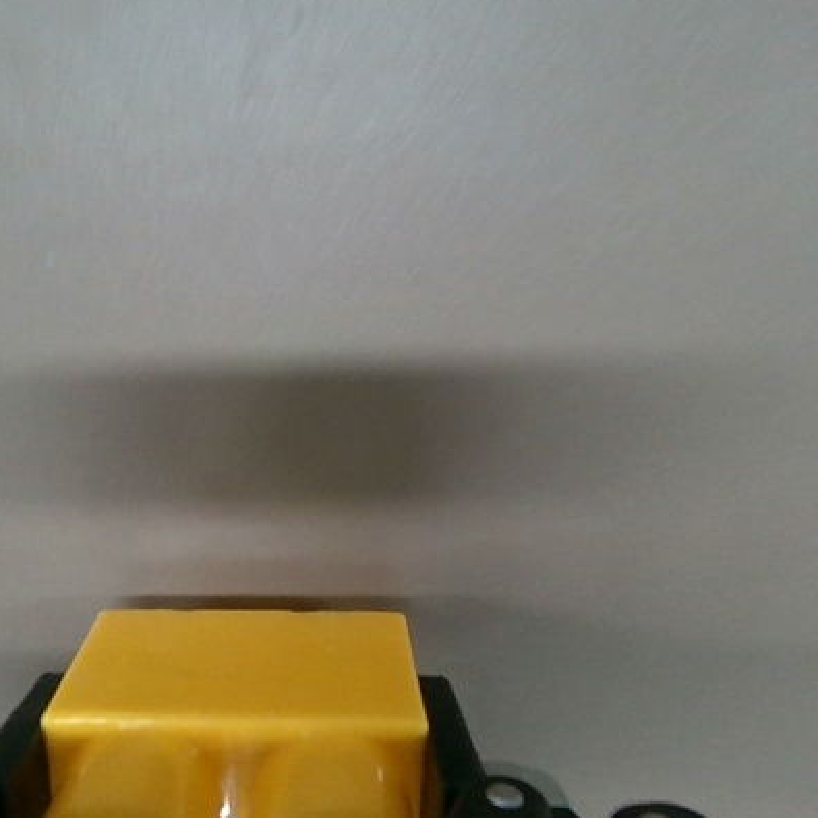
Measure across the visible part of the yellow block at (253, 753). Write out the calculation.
Physical size ≈ 6.1 cm
Edge pixels: (48, 753), (421, 753)
Size in the image = 421 − 48 = 373 px
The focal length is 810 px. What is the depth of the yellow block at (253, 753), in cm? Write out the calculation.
Depth = focal length × physical size ÷ size in the image = 810 × 6.1 ÷ 373 = 13.2 cm
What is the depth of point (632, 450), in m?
0.169
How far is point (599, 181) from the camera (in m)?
0.158
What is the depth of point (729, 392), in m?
0.165
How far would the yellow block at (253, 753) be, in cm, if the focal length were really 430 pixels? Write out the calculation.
Depth = focal length × physical size ÷ size in the image = 430 × 6.1 ÷ 373 = 7.0 cm
